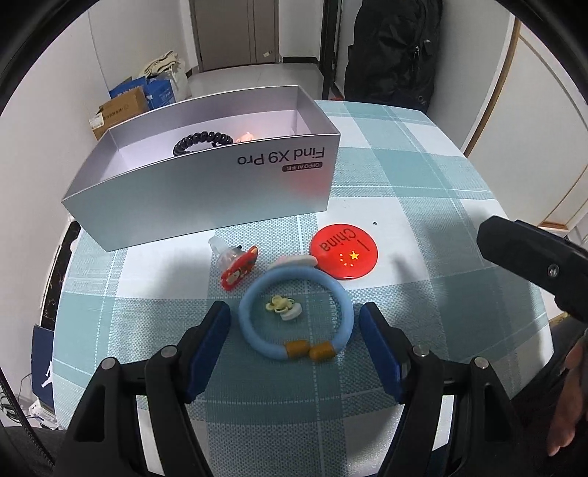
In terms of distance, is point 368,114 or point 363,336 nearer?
point 363,336

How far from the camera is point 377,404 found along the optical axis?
9.2 centimetres

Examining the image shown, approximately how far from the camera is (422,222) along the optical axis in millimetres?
154

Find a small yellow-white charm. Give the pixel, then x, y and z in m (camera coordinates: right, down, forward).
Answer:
(283, 306), at (-0.005, 0.029, 0.114)

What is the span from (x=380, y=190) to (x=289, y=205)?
3.14 inches

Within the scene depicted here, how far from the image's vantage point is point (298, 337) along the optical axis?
113 mm

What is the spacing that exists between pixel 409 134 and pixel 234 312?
272 mm

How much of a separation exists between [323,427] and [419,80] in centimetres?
54.8

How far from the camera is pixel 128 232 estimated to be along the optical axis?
127 mm

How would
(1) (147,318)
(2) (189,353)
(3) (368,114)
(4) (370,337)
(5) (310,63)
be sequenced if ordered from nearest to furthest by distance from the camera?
1. (2) (189,353)
2. (4) (370,337)
3. (1) (147,318)
4. (3) (368,114)
5. (5) (310,63)

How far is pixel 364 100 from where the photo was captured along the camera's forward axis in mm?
427

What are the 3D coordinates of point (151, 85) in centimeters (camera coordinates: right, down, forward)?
(-73.9, -85.8, 76.3)

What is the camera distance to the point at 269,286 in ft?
0.42

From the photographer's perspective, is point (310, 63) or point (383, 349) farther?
point (310, 63)

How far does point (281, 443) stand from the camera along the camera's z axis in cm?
8.2

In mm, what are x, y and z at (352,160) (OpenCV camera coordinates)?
(53, -82, 191)

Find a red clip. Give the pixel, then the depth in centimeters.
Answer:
(239, 269), 12.0 centimeters

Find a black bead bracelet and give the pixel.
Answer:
(203, 138)

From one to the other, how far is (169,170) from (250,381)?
11.6 cm

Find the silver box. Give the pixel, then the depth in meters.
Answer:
(206, 198), 0.123 meters

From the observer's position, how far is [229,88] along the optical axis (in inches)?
51.16
